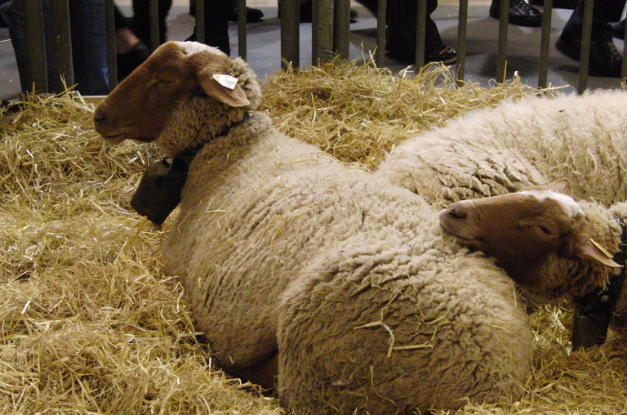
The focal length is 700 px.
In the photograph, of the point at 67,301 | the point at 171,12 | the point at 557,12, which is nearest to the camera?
the point at 67,301

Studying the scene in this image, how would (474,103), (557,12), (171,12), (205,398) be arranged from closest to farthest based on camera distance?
(205,398) < (474,103) < (171,12) < (557,12)

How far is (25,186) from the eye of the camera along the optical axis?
177 inches

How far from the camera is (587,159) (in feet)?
11.2

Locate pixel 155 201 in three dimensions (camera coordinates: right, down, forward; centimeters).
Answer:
(-81, -3, 362)

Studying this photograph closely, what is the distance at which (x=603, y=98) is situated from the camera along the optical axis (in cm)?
378

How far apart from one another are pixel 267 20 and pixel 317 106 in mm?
5047

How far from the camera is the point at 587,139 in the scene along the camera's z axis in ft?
11.4

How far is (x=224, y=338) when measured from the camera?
2994mm

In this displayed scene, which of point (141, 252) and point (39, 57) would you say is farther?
point (39, 57)

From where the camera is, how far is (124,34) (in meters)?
6.72

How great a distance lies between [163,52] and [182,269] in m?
1.09

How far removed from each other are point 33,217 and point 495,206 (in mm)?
2800

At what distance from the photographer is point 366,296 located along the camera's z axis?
97.7 inches

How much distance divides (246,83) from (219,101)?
0.18 metres

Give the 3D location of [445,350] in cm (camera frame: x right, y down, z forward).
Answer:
(45, 49, 239)

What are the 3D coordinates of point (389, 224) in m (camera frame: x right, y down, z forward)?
(0.30, 0.06, 2.73)

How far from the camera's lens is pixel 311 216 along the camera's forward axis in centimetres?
290

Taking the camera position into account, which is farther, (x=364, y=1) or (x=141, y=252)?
(x=364, y=1)

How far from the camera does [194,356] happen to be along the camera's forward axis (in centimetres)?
292

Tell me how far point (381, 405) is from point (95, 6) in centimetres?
427

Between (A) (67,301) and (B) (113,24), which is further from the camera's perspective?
(B) (113,24)

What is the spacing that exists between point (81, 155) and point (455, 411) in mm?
3273
